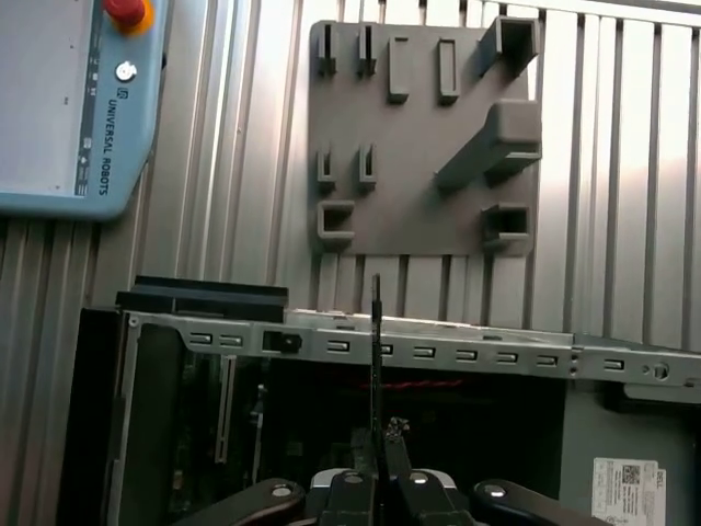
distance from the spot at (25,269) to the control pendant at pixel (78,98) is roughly 0.154 meters
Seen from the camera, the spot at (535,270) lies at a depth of 0.404 meters.
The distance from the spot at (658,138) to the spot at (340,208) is 0.326 meters.
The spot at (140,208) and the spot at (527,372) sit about 0.340 meters from each other.
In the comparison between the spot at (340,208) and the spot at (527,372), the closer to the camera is the spot at (527,372).
